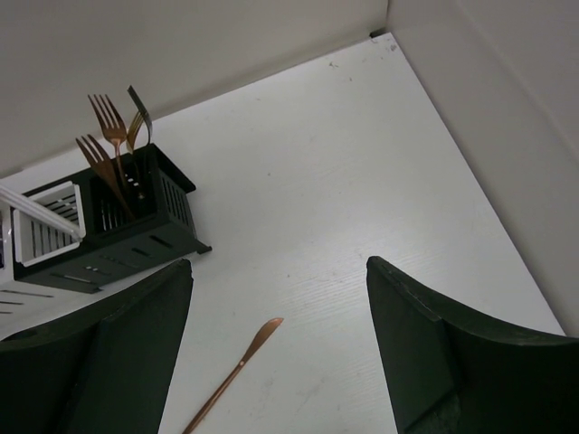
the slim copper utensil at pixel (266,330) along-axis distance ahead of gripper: 10.4 centimetres
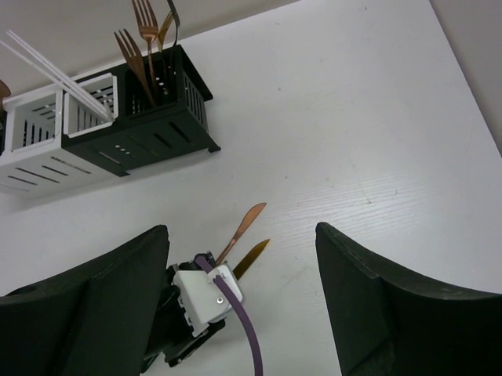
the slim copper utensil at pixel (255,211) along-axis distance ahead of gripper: 19.2 centimetres
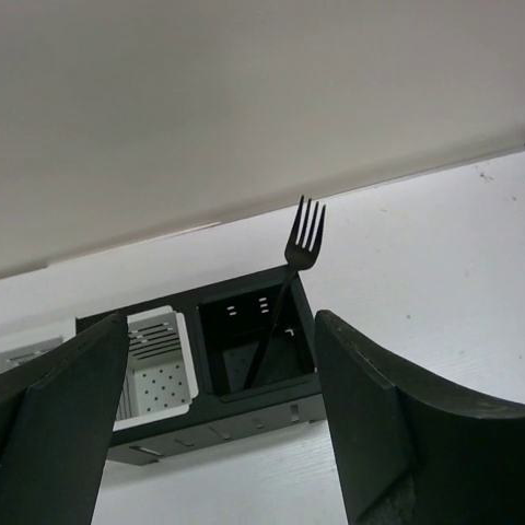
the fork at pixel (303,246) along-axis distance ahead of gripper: 13.8 centimetres
